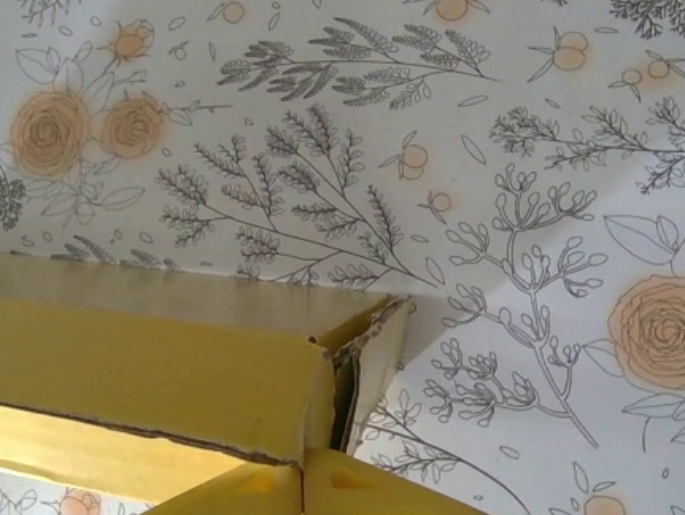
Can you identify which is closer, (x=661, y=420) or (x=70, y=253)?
(x=661, y=420)

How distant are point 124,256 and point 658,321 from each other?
205 millimetres

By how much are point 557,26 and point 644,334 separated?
11.6cm

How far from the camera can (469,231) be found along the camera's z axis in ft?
0.77

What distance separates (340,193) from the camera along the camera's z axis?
0.798ft

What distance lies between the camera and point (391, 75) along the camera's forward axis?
0.800 ft

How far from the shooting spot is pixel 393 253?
23.8cm

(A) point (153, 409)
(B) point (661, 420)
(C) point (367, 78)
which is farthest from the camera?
(C) point (367, 78)

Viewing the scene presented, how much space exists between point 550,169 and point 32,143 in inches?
8.62

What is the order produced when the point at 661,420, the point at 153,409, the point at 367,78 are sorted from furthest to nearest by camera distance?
the point at 367,78
the point at 661,420
the point at 153,409

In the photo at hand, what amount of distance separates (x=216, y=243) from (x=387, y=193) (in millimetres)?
71

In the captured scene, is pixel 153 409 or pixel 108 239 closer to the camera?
pixel 153 409

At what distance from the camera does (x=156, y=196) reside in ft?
0.84

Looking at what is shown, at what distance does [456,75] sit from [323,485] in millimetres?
194

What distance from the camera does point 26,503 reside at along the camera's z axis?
25.4cm

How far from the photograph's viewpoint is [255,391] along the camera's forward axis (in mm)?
96

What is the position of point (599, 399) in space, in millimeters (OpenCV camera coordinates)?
(89, 49, 223)

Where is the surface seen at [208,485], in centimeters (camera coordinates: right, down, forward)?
(-1.7, 2.9, 7.8)

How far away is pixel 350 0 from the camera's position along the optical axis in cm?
24.9

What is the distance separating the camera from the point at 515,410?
0.744 feet

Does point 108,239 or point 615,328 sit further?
point 108,239

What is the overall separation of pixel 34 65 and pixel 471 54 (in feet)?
0.63

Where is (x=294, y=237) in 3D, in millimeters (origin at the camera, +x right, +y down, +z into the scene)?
(-19, -8, 245)
